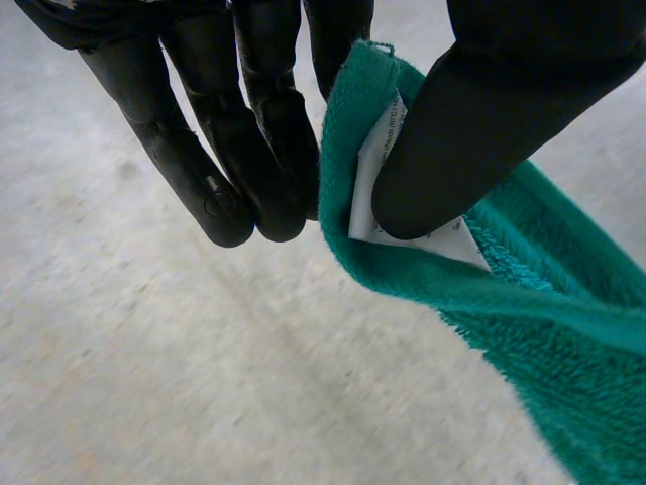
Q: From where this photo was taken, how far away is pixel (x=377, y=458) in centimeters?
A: Roughly 70.8 cm
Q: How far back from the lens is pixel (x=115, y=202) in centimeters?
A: Roughly 81.2 cm
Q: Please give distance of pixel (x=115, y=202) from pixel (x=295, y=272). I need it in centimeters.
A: Roughly 39.7 cm
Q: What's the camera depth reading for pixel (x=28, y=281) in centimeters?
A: Roughly 71.8 cm
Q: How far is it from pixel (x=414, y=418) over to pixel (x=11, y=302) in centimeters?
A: Roughly 76.4 cm
